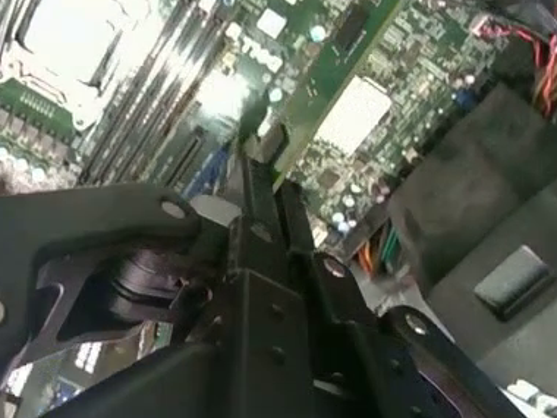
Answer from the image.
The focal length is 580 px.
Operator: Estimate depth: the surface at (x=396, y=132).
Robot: 0.373 meters.
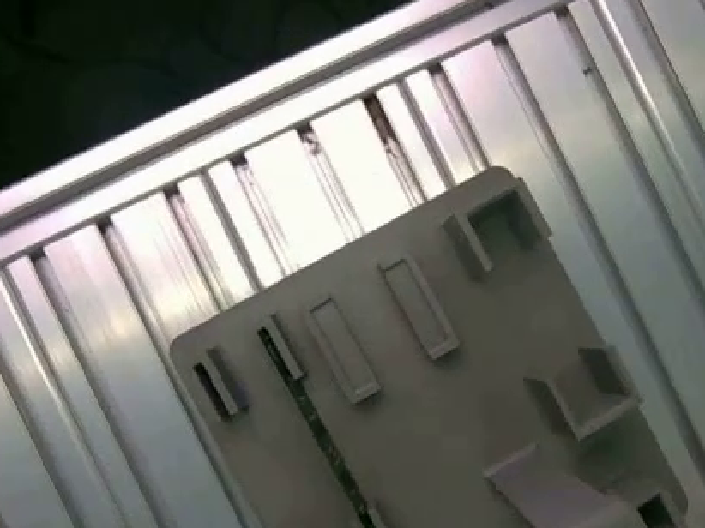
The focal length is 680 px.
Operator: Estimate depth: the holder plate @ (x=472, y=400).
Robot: 0.354 meters.
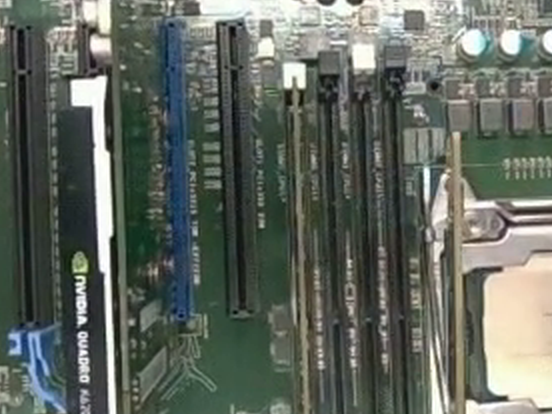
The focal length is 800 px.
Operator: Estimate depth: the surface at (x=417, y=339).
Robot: 0.249 meters.
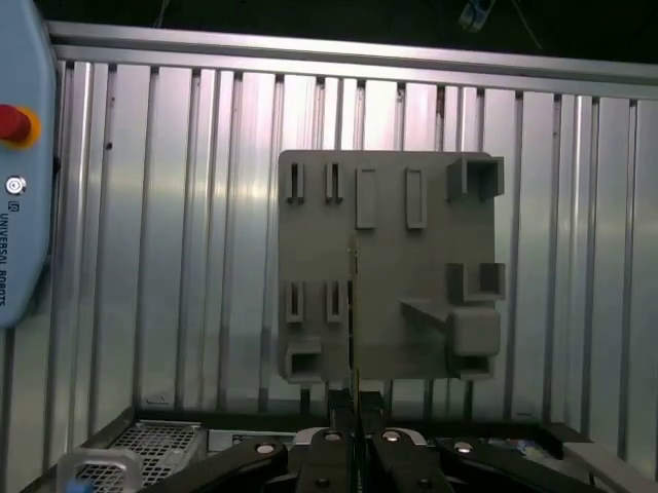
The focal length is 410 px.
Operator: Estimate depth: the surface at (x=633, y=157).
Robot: 0.407 meters.
